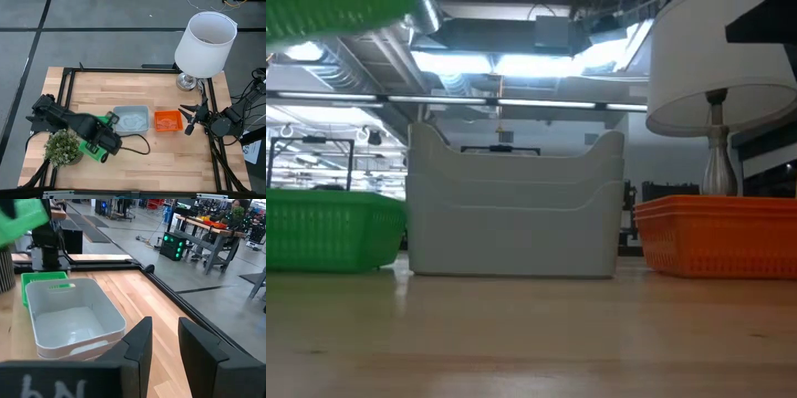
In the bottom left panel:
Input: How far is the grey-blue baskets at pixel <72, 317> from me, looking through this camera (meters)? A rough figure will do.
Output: 0.48 meters.
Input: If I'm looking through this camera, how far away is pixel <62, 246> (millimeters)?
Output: 707 millimeters.
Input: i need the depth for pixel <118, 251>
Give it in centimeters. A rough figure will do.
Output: 391 centimeters.
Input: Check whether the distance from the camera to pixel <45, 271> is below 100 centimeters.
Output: Yes.
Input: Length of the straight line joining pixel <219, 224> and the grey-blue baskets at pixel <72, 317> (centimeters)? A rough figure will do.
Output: 361 centimeters.
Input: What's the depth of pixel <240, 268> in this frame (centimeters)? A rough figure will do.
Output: 469 centimeters.
